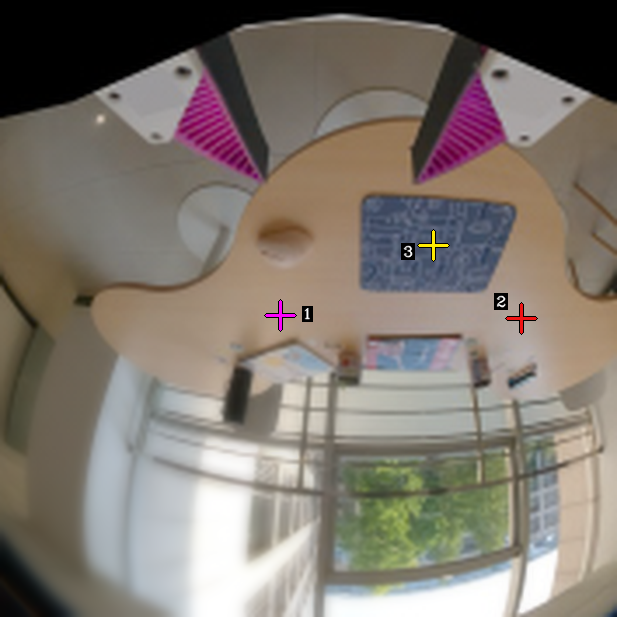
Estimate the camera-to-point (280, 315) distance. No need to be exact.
Approximately 0.8 m.
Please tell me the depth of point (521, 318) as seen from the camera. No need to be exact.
Approximately 0.7 m.
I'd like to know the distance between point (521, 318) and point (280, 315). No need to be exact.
Approximately 0.7 m.
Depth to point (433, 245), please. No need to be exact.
Approximately 0.6 m.
